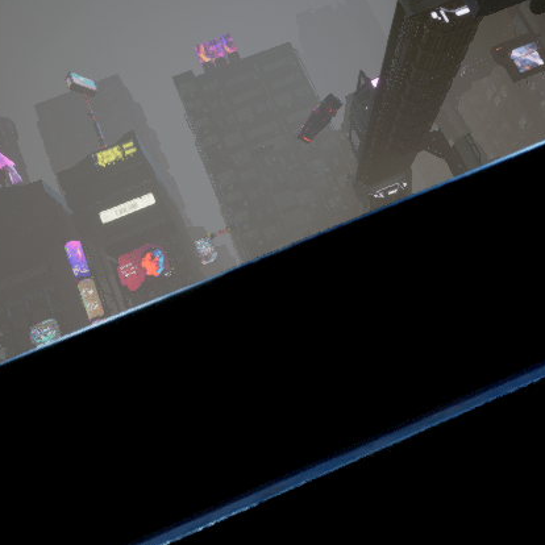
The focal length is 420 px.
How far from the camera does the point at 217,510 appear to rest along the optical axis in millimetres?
579

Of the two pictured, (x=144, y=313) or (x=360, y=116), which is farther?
(x=360, y=116)

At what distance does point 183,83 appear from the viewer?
209 feet

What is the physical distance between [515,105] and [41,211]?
7060 centimetres

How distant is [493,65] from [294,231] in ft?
99.3

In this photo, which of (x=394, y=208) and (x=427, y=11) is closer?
(x=394, y=208)

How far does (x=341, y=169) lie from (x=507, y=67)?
26.6 metres

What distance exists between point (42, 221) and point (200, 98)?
91.3 ft

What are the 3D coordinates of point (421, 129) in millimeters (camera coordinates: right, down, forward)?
(10783, -10028, 30950)

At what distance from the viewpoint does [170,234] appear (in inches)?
2339

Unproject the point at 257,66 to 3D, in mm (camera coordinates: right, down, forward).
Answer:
(-1918, -29452, 65493)

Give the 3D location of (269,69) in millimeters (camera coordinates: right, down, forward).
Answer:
(-198, -29033, 65247)

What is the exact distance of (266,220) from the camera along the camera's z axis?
5791 cm

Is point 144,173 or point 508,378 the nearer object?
point 508,378

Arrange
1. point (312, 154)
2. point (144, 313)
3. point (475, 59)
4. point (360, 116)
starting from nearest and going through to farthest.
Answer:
point (144, 313) → point (360, 116) → point (475, 59) → point (312, 154)

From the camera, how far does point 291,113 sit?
6379cm

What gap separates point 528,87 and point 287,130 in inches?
1439

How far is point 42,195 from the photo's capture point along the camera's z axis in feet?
203

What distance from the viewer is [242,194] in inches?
2285

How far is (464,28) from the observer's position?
22.7 meters

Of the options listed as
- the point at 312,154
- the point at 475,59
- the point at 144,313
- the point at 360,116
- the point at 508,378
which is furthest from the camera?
the point at 312,154

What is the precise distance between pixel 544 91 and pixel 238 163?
4464cm

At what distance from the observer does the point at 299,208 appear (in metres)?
56.9
